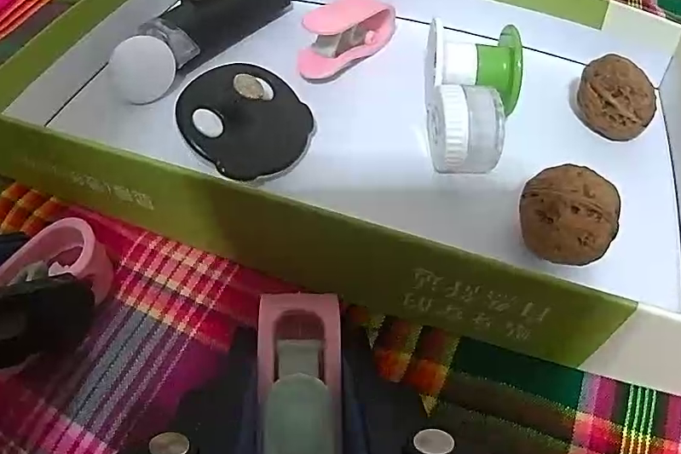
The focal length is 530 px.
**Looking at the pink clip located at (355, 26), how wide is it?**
2.5 centimetres

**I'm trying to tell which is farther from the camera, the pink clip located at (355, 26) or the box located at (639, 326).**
The pink clip

